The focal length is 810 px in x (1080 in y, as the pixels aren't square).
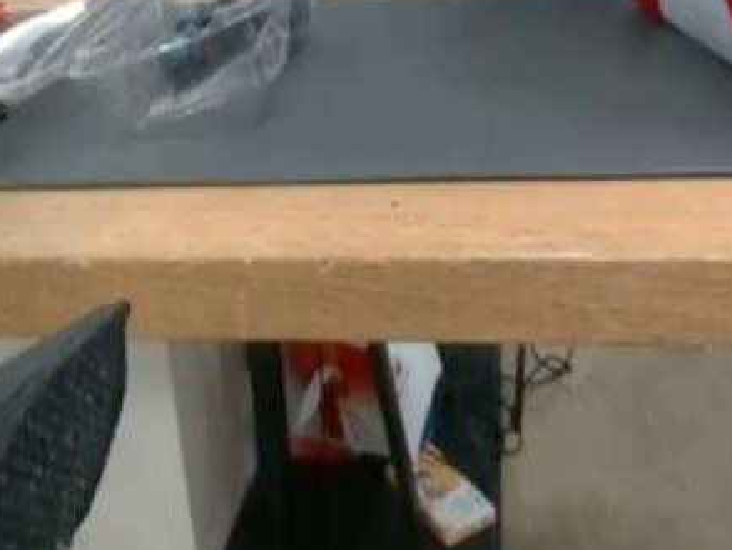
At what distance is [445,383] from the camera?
59.73 inches

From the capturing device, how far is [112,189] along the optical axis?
1.013 feet

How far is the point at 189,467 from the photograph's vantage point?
112.7cm

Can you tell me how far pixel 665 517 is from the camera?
1.34m

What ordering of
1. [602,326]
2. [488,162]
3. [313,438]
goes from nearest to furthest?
[602,326] < [488,162] < [313,438]

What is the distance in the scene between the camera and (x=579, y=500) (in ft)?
4.56

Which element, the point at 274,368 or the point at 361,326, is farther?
the point at 274,368

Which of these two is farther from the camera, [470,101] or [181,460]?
[181,460]

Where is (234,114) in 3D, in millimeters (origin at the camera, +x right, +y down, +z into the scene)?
(-59, -55, 377)

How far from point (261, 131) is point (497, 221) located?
0.13 m

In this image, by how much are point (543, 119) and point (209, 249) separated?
152 millimetres

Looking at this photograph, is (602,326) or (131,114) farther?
(131,114)

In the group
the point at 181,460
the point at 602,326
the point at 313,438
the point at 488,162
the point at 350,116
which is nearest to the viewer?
the point at 602,326

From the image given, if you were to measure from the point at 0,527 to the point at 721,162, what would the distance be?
0.850 feet

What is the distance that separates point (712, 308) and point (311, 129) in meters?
0.18

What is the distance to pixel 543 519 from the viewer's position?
1360 millimetres

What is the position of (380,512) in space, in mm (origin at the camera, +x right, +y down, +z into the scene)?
(26, 290, 1310)

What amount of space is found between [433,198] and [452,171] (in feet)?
0.07

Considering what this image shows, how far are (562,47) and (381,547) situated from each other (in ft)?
2.98

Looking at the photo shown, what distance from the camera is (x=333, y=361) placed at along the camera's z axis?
1.27m

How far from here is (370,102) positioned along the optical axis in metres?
0.38

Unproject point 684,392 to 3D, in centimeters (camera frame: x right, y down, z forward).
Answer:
(65.0, 18.0, 162.0)

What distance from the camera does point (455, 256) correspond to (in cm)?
24.0
